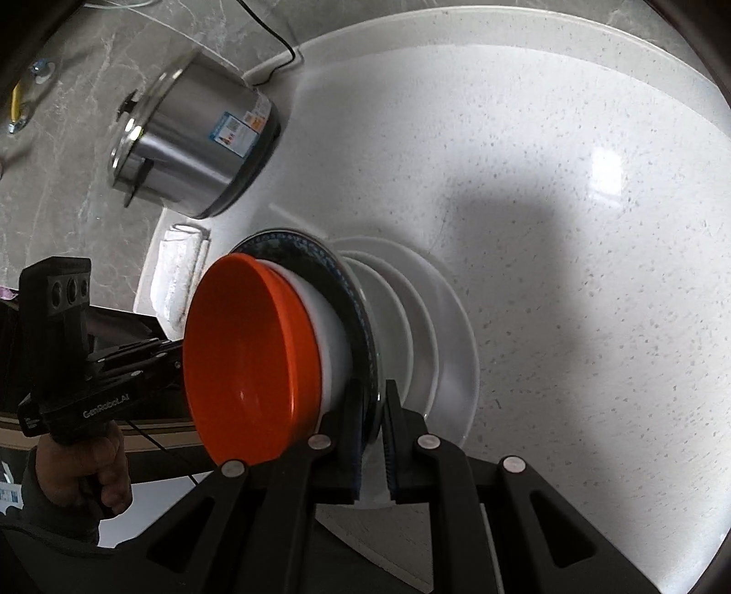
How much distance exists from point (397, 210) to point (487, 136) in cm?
10.5

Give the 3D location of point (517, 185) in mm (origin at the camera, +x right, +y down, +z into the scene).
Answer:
(116, -84, 165)

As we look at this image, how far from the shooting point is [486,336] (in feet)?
0.55

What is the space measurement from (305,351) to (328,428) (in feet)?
0.10

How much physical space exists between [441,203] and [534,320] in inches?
4.40

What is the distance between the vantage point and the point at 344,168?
0.827 ft

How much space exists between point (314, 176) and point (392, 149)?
9.4 cm

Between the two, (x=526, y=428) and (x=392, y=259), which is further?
(x=392, y=259)

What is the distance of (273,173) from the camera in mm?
312

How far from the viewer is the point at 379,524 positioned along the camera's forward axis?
6.68 inches

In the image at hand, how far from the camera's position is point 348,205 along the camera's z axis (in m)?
0.24

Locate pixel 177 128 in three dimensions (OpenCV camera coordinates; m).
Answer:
(-0.208, -0.190, 0.204)

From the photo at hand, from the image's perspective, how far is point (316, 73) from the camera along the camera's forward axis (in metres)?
0.31

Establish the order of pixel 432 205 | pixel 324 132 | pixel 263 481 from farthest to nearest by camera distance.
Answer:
pixel 324 132
pixel 432 205
pixel 263 481

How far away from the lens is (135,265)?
16.32 inches

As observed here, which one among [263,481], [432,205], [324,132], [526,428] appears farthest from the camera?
[324,132]

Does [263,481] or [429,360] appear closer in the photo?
[263,481]

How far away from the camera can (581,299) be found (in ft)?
0.44

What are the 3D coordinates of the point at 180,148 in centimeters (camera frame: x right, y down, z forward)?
(-21.0, -17.2, 22.2)

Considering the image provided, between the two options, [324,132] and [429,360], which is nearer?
[429,360]

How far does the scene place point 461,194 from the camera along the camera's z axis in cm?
18.8

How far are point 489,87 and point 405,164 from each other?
0.13m

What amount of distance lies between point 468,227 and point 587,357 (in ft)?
0.41
